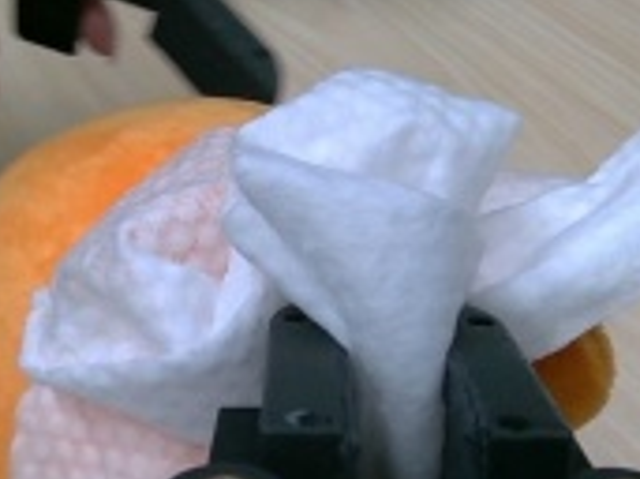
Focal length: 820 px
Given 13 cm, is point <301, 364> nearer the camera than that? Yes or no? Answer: Yes
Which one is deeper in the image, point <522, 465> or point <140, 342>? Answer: point <140, 342>
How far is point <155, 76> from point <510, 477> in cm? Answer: 30.8
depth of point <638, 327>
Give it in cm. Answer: 24.0
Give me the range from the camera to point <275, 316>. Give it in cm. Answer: 9.5
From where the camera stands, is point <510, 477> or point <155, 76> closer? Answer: point <510, 477>
